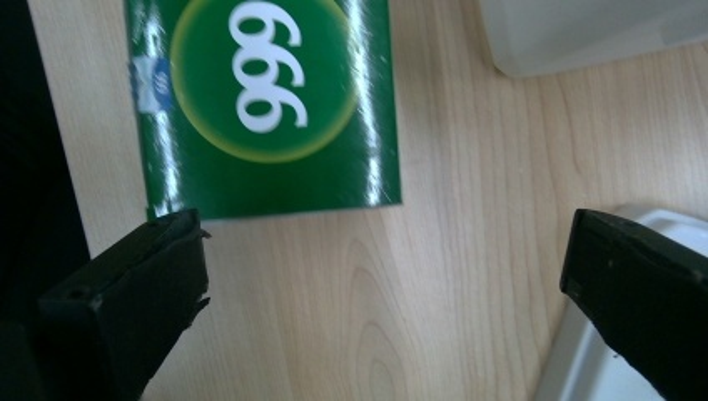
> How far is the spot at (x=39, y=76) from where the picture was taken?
Depth: 26.8 cm.
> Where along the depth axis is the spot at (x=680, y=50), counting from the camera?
Somewhere near 20.0 cm.
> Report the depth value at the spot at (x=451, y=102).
I'd say 18.7 cm.
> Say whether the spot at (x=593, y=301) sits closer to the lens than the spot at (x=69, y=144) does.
yes
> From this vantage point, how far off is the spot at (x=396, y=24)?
I'd estimate 18.1 cm.
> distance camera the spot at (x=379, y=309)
Estimated at 19.0 cm.
